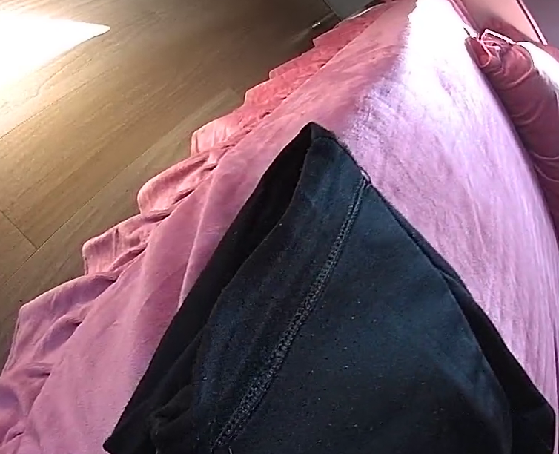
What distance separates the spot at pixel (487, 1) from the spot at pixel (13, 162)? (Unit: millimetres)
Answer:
approximately 1638 mm
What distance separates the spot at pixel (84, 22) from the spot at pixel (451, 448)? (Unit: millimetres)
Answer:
approximately 871 mm
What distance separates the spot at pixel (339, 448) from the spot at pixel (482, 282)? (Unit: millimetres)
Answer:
approximately 287 mm
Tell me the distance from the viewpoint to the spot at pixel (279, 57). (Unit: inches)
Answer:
approximately 47.4 in
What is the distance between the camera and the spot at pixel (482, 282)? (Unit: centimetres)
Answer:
approximately 38.5 cm
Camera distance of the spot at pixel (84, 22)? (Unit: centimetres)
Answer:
approximately 75.6 cm
